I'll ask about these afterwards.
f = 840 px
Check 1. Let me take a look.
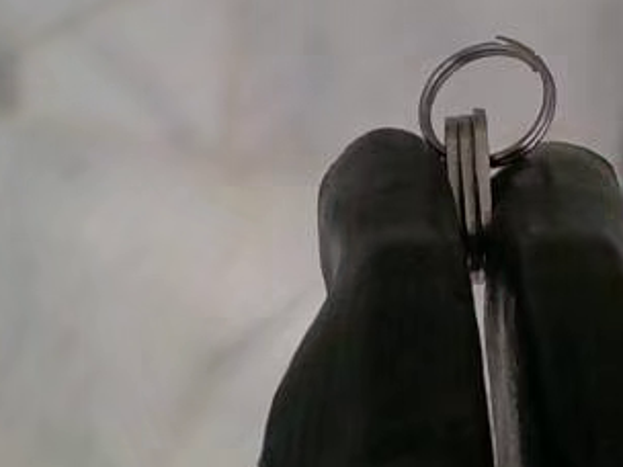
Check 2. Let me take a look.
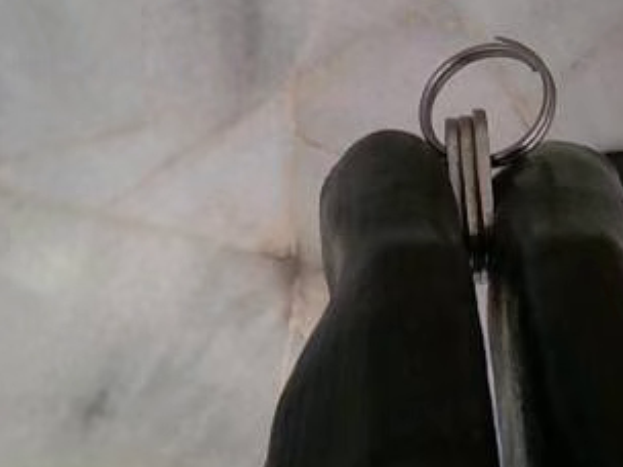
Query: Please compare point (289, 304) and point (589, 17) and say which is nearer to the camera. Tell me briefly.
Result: point (589, 17)
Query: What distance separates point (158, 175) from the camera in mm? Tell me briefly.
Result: Point (158, 175) sits about 694 mm away.
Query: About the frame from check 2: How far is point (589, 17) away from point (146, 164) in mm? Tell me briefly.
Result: Best guess: 371 mm.
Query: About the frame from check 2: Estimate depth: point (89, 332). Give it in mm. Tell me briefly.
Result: I'd estimate 736 mm.
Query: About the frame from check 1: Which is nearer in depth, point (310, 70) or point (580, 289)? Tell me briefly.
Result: That would be point (580, 289).
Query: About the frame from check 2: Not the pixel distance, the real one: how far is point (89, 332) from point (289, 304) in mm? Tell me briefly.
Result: About 180 mm apart.
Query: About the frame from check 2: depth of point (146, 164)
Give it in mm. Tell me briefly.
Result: Roughly 696 mm.
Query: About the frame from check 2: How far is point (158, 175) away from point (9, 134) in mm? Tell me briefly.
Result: roughly 139 mm
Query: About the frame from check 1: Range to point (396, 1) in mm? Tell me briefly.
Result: The depth is 646 mm.
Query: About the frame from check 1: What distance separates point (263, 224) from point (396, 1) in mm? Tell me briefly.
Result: approx 221 mm
